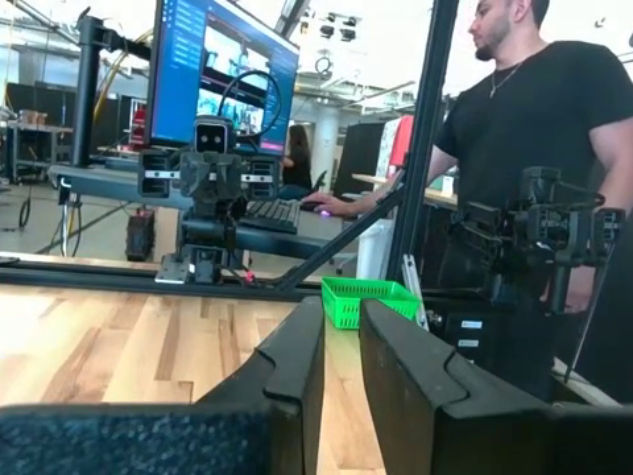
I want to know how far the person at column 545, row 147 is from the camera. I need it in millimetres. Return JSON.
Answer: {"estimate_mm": 923}
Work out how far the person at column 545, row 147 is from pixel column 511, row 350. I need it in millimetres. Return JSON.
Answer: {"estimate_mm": 440}
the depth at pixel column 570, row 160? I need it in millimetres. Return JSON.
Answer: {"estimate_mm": 909}
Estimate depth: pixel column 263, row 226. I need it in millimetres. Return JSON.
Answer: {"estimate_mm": 1096}
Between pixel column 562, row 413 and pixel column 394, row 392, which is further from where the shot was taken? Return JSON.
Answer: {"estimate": "pixel column 394, row 392"}
